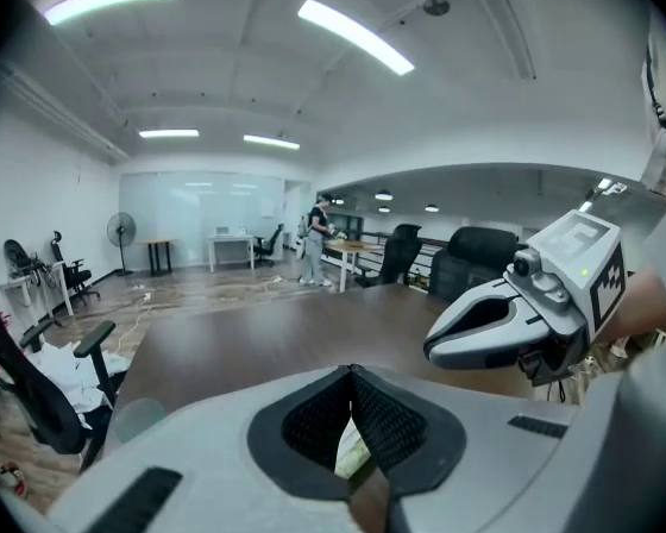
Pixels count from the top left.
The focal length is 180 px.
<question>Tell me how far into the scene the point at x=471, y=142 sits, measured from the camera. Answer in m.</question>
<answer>1.785 m</answer>
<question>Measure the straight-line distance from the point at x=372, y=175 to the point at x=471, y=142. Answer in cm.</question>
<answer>191.9 cm</answer>
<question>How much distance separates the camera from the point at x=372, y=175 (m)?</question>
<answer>3.387 m</answer>
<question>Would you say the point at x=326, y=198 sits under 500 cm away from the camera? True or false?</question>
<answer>True</answer>
